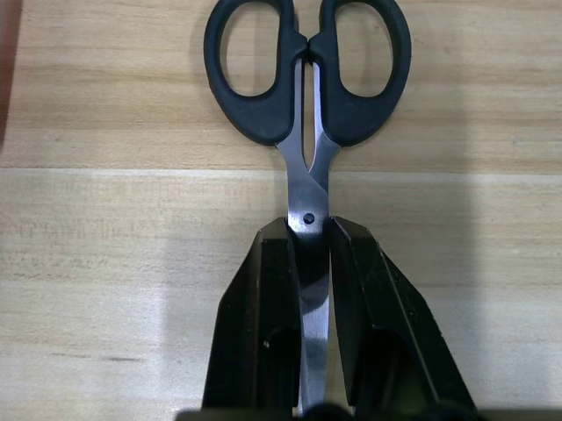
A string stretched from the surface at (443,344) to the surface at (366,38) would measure 3.9 inches.
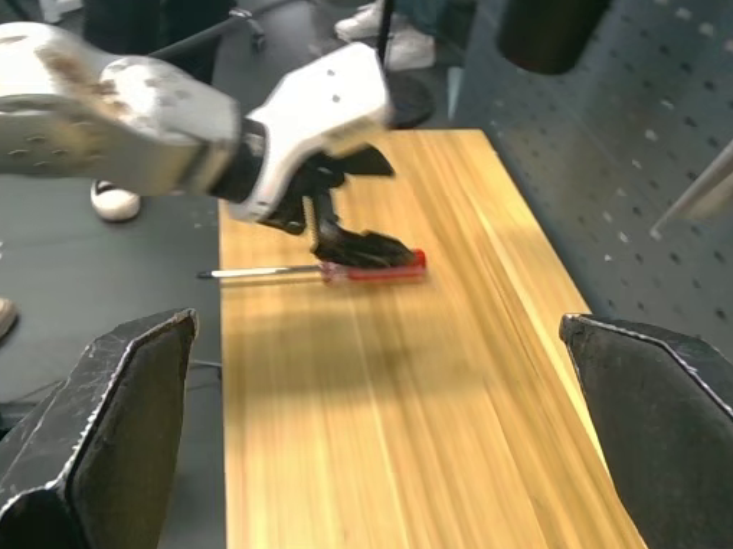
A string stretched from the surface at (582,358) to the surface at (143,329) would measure 3.0 inches.
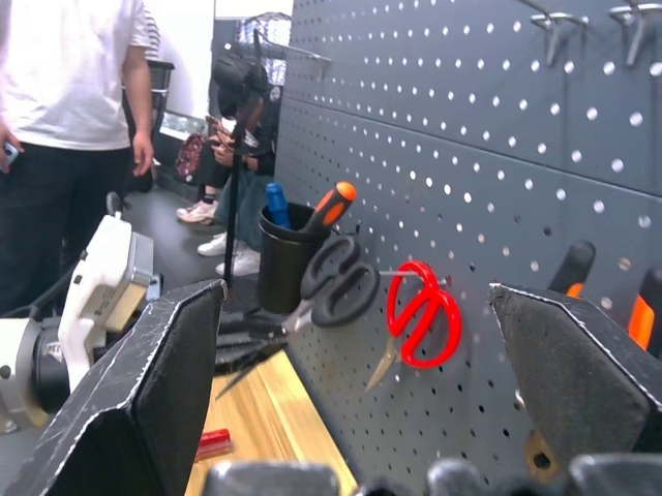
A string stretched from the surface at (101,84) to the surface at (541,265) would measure 49.0 inches.
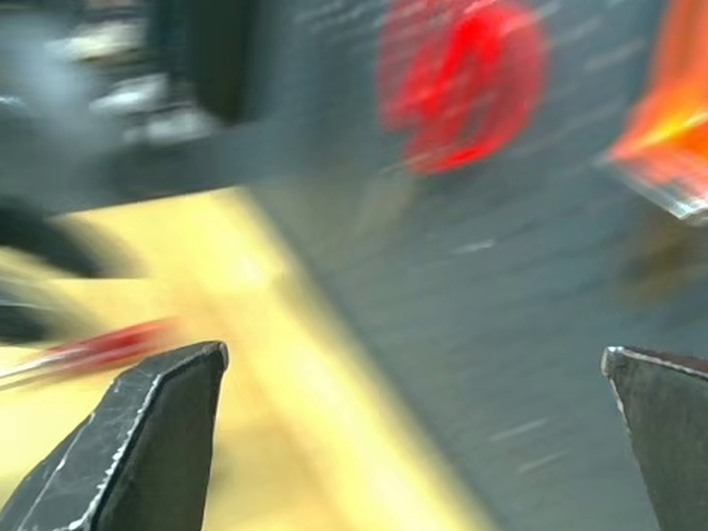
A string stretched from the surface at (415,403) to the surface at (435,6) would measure 9.8 inches.
